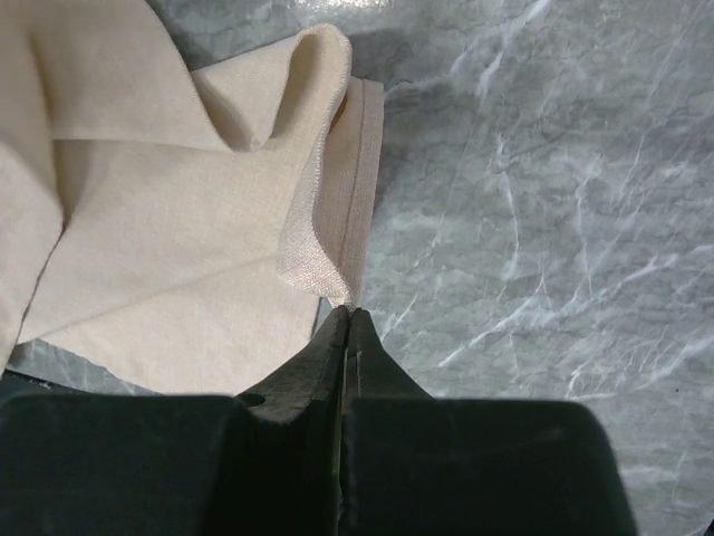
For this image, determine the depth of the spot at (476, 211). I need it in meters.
Around 0.245 m.
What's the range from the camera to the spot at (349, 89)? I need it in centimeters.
Around 19.7 cm.
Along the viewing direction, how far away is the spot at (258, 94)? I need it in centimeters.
Around 24.8 cm.
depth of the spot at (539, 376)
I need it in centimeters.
Around 28.3 cm.
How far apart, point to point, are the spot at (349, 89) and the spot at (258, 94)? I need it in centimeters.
Around 7.6 cm.
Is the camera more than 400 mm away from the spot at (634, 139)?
No.
